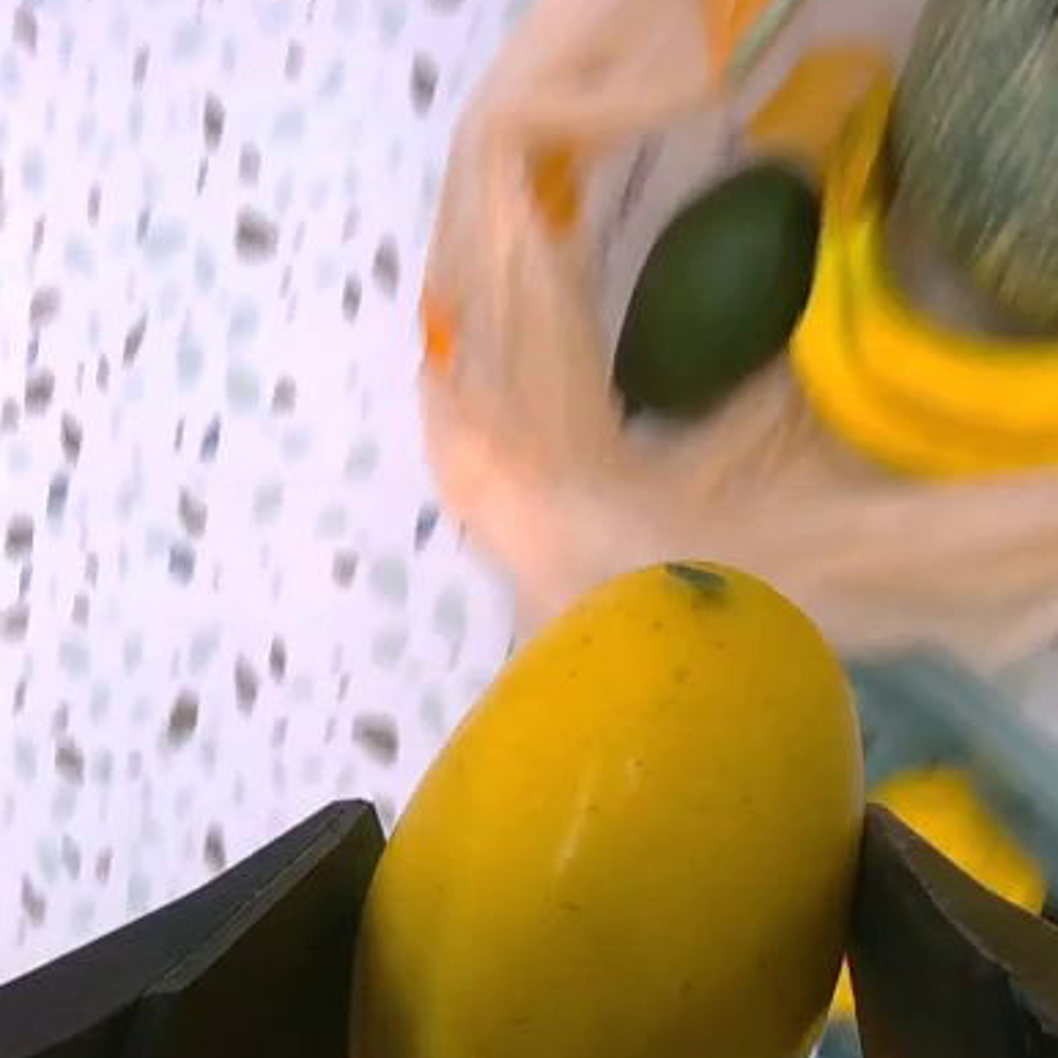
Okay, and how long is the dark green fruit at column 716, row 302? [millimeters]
I'd put the dark green fruit at column 716, row 302 at 86 mm.
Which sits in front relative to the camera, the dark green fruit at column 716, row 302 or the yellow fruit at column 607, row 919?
That would be the yellow fruit.
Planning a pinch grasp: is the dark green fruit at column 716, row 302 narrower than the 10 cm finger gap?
Yes.
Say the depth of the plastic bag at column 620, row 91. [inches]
Maybe 11.6 in.
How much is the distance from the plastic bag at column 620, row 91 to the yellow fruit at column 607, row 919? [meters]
approx 0.262 m
